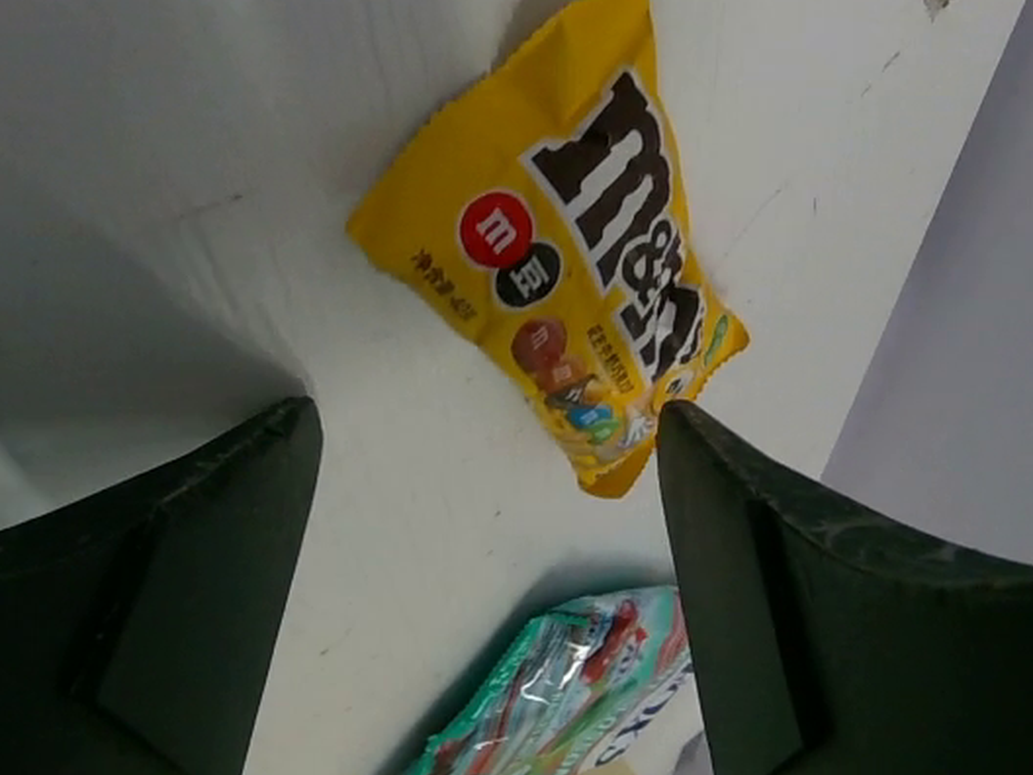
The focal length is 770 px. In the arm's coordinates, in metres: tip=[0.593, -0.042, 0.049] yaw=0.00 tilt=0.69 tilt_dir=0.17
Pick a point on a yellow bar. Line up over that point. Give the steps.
Yellow bar: pixel (554, 286)
Spot straight below the gripper: (419, 346)
Gap right in the picture ≈ 0.017 m
Gap up in the picture ≈ 0.022 m
Picture right, in the arm's axes = (cos(yaw), sin(yaw)) = (cos(0.00), sin(0.00)) = (1.000, 0.000)
Picture up, in the arm's axes = (-sin(yaw), cos(yaw)) = (0.000, 1.000)
Move = gap right · picture right + gap up · picture up = 0.017 · (1.000, 0.000) + 0.022 · (0.000, 1.000) = (0.017, 0.022) m
Target = tip + move = (0.593, -0.042) + (0.017, 0.022) = (0.610, -0.020) m
Distance to move = √(0.017² + 0.022²) = 0.028 m
Lined up already (within 0.02 m)? 0.028 ≥ 0.02, so no
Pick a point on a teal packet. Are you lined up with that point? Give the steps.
Teal packet: pixel (564, 689)
Spot straight below the gripper: (419, 346)
Gap right in the picture ≈ 0.028 m
Gap up in the picture ≈ -0.185 m
Picture right, in the arm's axes = (cos(yaw), sin(yaw)) = (cos(0.00), sin(0.00)) = (1.000, 0.000)
Picture up, in the arm's axes = (-sin(yaw), cos(yaw)) = (0.000, 1.000)
Move = gap right · picture right + gap up · picture up = 0.028 · (1.000, 0.000) + (-0.185) · (0.000, 1.000) = (0.028, -0.185) m
Target = tip + move = (0.593, -0.042) + (0.028, -0.185) = (0.621, -0.227) m
Distance to move = √(0.028² + (-0.185)²) = 0.187 m
Lined up (within 0.02 m)? 0.187 ≥ 0.02, so no
